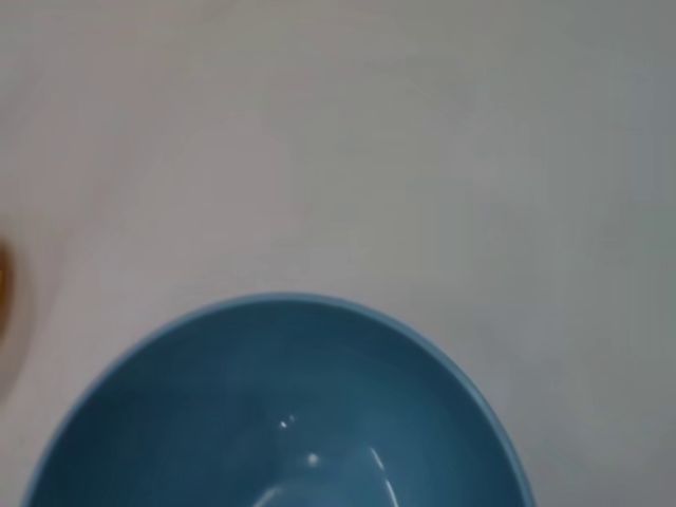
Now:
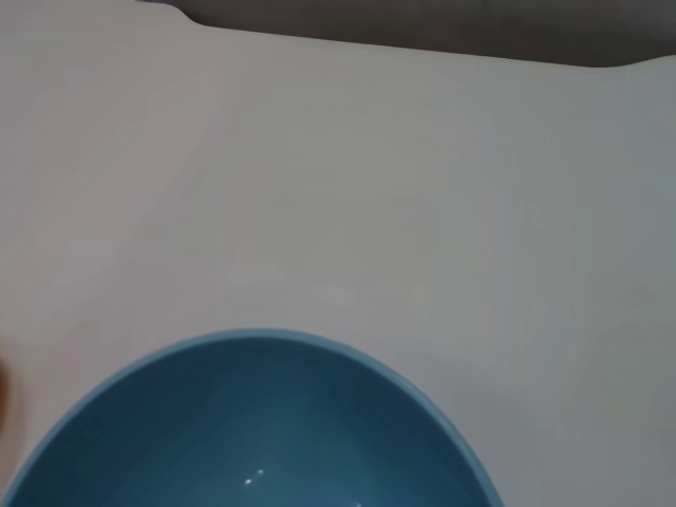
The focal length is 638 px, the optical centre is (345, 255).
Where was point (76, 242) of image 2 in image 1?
[82, 113]
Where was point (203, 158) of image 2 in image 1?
[216, 17]
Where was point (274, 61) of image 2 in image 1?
out of view
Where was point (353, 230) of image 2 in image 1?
[387, 97]
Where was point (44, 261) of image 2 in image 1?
[50, 134]
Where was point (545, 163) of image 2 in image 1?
[607, 16]
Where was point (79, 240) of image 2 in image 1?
[85, 110]
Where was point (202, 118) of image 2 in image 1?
out of view
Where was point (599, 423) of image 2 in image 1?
[661, 304]
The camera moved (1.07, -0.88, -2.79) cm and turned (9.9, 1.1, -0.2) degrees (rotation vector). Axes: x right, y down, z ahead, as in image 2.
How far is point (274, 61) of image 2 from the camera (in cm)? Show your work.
Same point in image 1: out of view, so can't triangulate
Depth ≈ 47.2 cm
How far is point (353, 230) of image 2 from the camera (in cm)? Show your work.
Same point in image 1: (387, 97)
Lens distortion: small
Without the rotation = (387, 97) rotated by (-9.9, -1.1, 0.2) degrees = (374, 211)
Parallax in x = 374 - 353 = 21 px
Pixels from centre = 374 - 345 = 29 px
Depth = (focal length · move right - pixels from centre · move ahead) / parallax = (638 · 1.07 - 29 · (-2.79)) / 21 = (682.66 - (-80.91)) / 21 = 763.57 / 21 = 36.4 cm
